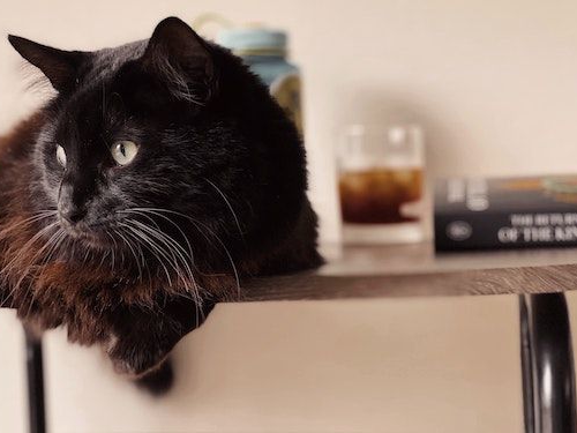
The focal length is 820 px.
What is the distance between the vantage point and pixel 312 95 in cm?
117

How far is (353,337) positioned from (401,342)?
0.07 metres

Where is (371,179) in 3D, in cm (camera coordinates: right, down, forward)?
(10, -5, 103)

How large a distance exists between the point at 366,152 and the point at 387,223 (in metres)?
0.11

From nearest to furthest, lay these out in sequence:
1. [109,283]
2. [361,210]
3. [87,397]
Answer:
[109,283], [361,210], [87,397]

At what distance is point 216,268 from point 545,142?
607 millimetres

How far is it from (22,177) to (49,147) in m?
0.08

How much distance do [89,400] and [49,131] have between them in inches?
24.0

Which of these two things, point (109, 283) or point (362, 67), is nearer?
point (109, 283)

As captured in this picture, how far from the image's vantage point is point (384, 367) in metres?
1.17

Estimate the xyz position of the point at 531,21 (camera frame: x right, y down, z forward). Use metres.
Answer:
(0.33, -0.26, 1.12)

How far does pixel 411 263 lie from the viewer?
0.77m

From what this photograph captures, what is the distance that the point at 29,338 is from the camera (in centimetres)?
110

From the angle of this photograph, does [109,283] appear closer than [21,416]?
Yes

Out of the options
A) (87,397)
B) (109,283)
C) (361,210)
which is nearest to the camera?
(109,283)

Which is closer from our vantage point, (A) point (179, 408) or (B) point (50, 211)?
(B) point (50, 211)

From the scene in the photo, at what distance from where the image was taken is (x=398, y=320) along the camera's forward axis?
1.17m

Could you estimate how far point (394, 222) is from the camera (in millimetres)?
1037

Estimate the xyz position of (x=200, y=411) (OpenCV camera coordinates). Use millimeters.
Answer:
(-130, 287, 1208)

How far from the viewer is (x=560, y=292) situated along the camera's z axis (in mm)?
750

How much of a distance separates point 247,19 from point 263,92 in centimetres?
43

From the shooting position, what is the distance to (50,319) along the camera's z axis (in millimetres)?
742

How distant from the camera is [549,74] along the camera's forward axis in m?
1.12
